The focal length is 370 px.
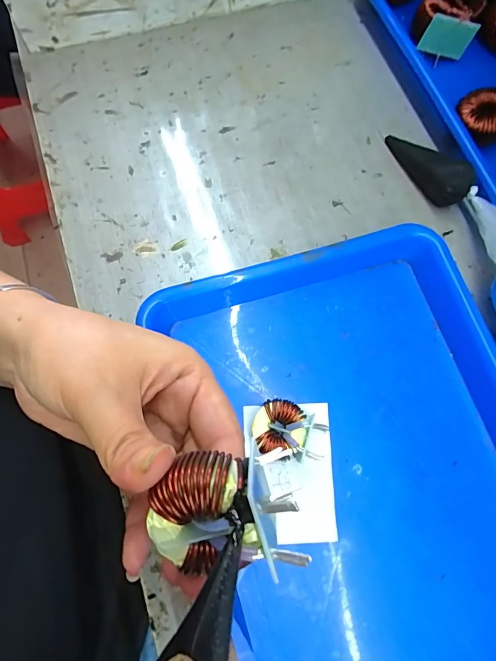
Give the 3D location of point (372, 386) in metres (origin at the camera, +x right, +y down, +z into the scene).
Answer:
(0.098, 0.043, 0.292)

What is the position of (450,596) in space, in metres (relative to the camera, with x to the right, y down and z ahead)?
(0.138, 0.181, 0.256)

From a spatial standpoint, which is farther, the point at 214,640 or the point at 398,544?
the point at 398,544

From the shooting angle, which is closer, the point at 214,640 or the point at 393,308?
the point at 214,640

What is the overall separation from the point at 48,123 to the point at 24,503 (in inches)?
13.08

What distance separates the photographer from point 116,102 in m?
0.357

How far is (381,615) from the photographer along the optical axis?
253mm

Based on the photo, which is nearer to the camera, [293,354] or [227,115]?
[293,354]

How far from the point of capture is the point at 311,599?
9.93 inches

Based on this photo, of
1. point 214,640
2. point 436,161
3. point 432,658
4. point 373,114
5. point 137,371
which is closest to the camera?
point 214,640

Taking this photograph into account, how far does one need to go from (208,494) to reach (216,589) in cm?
2.5

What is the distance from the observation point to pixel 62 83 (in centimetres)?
36.0

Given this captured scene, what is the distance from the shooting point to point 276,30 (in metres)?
0.388

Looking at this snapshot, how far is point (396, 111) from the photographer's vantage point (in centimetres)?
37.2

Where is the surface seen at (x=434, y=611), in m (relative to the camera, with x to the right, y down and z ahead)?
(0.126, 0.190, 0.253)

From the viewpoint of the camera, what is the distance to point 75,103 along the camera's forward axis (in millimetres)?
354

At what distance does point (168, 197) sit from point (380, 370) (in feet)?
0.767

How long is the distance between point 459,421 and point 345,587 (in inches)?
5.76

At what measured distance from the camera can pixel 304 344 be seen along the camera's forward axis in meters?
0.299

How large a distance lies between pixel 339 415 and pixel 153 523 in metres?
0.192

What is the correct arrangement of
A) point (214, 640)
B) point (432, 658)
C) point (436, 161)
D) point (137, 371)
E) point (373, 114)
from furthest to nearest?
1. point (373, 114)
2. point (436, 161)
3. point (432, 658)
4. point (137, 371)
5. point (214, 640)

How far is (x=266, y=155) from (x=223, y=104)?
71 mm

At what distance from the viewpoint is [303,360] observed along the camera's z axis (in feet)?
0.968
